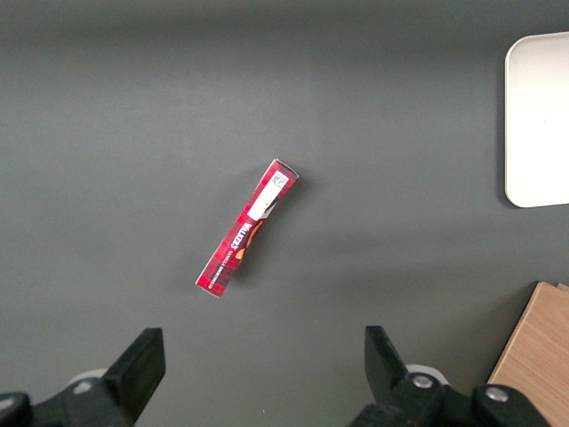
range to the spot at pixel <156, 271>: 58.1 centimeters
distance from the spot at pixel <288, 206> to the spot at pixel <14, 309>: 50.4 centimeters
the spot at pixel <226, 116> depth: 53.9 centimeters
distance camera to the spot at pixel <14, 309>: 59.1 centimeters
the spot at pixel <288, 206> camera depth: 56.4 centimeters
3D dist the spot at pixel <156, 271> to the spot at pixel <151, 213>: 9.9 centimeters
